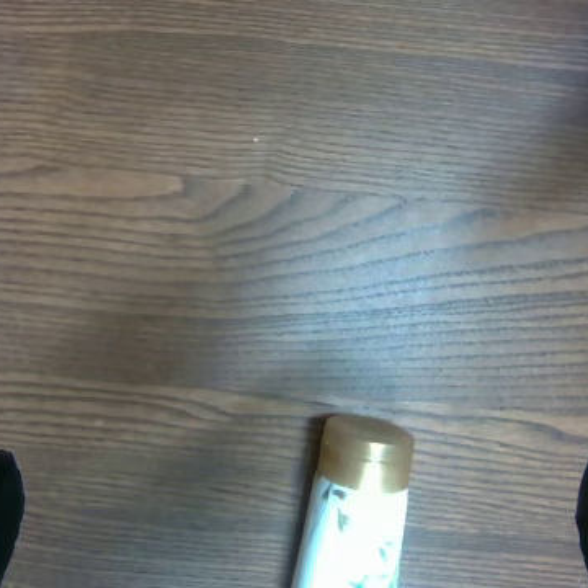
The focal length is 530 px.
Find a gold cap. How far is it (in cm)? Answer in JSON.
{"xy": [365, 446], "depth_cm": 26.0}
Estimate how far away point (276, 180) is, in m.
0.313
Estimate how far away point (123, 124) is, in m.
0.312
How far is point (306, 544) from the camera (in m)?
0.274
